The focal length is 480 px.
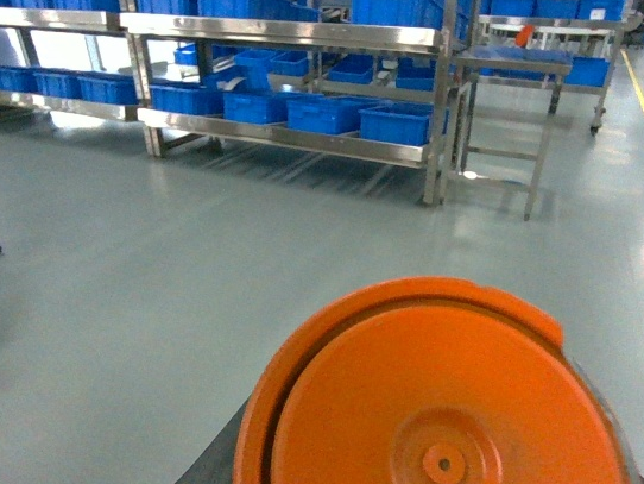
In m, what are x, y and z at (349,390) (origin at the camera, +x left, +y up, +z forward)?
(-0.004, -0.022, 0.071)

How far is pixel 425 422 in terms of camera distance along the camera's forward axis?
0.071m

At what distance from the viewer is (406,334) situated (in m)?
0.069

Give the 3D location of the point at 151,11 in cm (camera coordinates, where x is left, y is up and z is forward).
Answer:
(95.8, 129.9, 279.4)

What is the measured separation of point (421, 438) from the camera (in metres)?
0.071

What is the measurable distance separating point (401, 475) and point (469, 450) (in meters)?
0.011

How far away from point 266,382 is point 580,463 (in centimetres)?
4.7

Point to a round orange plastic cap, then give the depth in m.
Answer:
(440,427), 0.071 m

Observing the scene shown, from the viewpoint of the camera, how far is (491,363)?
6.9 cm

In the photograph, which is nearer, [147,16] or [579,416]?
[579,416]

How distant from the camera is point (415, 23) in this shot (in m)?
2.198

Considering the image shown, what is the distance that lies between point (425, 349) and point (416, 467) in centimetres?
1.8

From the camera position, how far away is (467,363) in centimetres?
7.0

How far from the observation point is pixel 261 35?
2.521 metres

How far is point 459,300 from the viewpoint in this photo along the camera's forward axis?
69mm
